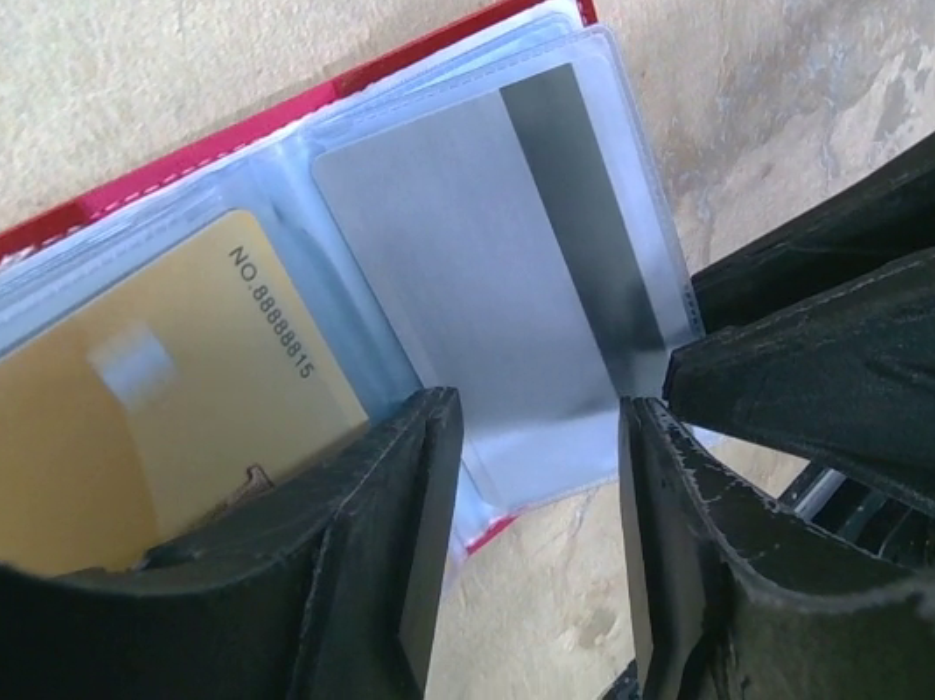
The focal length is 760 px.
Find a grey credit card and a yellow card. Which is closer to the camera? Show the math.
Grey credit card: at (470, 196), depth ≈ 13.6 cm
Yellow card: at (175, 394), depth ≈ 10.8 cm
Comparison: 10.8 < 13.6
Answer: yellow card
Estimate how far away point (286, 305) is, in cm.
12.1
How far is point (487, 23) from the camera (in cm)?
15.0
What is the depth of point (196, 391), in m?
0.11
